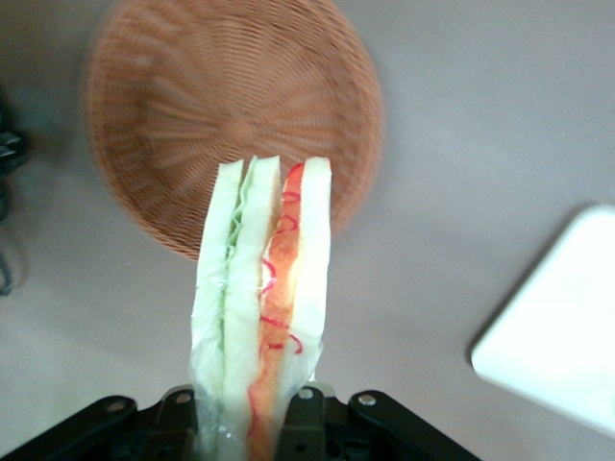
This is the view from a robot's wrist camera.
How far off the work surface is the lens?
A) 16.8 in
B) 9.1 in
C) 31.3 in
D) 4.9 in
A
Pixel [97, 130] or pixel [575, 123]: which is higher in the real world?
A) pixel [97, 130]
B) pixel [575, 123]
A
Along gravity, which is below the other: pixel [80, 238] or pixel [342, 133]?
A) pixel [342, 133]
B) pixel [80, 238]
B
